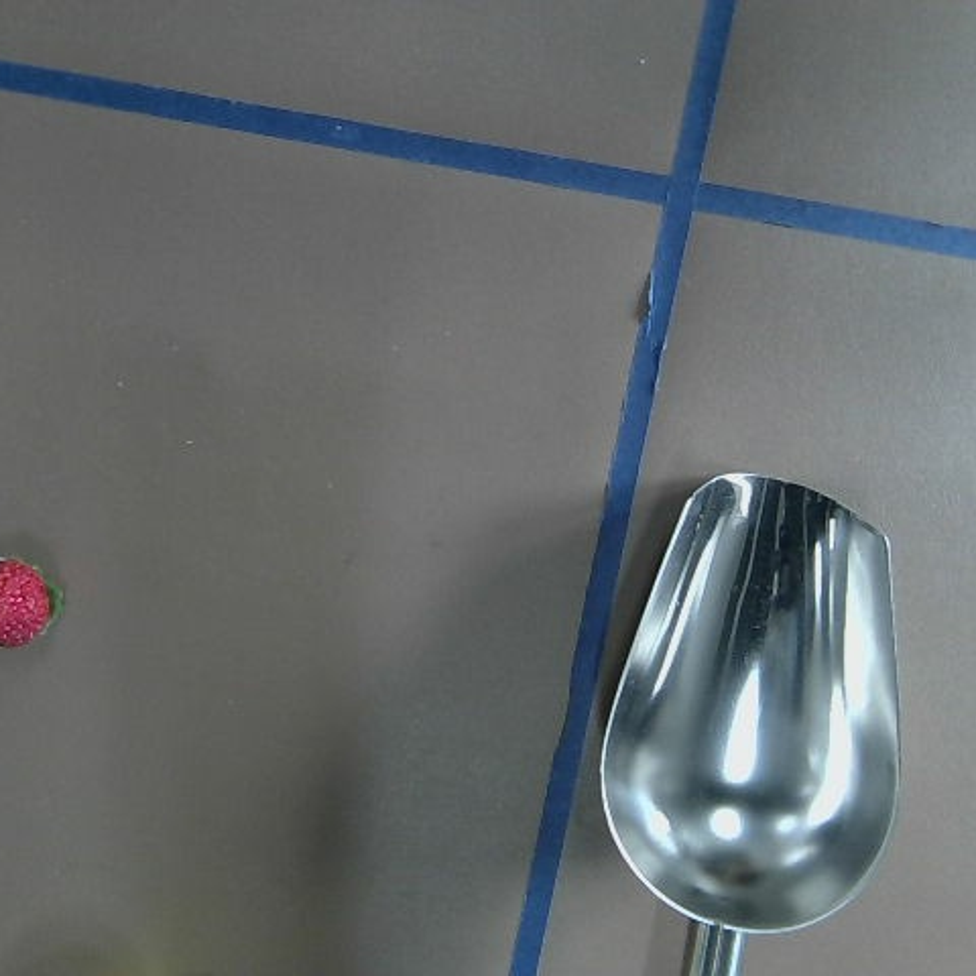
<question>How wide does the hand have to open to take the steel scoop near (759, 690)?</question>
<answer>3.9 inches.</answer>
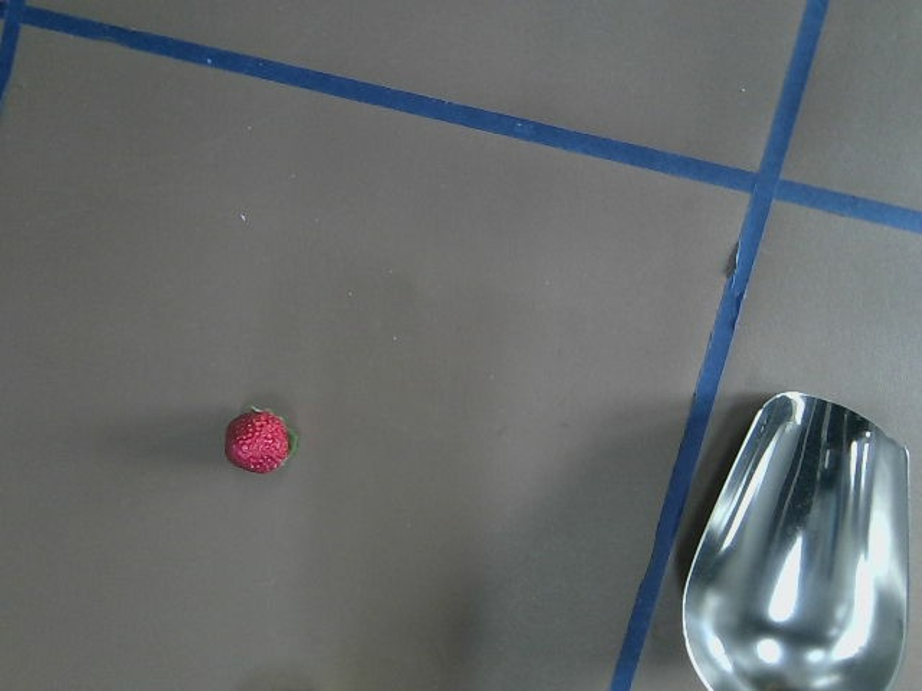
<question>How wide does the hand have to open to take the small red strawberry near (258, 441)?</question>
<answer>1.3 inches.</answer>
